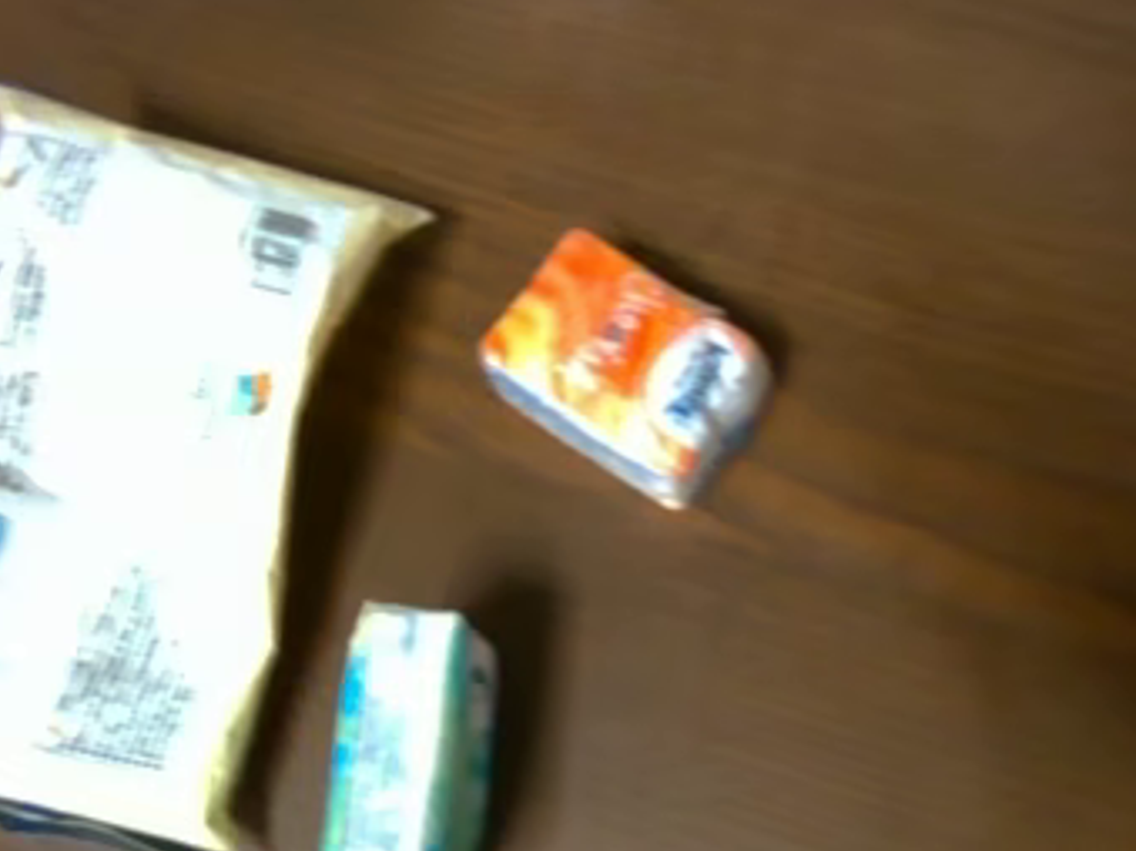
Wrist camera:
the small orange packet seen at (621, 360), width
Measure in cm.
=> 5.2 centimeters
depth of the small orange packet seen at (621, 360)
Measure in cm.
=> 30.3 centimeters
